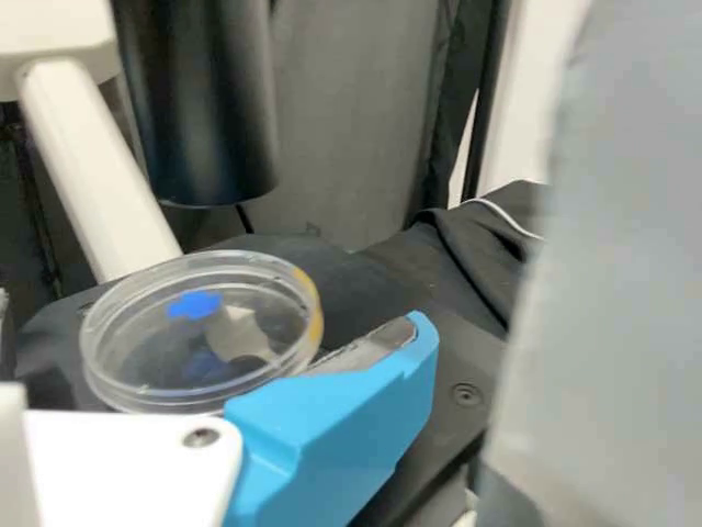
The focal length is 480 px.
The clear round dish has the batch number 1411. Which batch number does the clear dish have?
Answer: Batch number 1411
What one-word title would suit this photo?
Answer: Dish
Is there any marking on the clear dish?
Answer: Yes, it has a bright blue blotch on it.
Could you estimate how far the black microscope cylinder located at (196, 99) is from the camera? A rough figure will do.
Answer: 140 mm
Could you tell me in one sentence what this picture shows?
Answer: A clear round dish with a blue mark on it sits by a blue and white gripper, with a dark cylinder, a white arm-like bar and black and grey surfaces behind it.
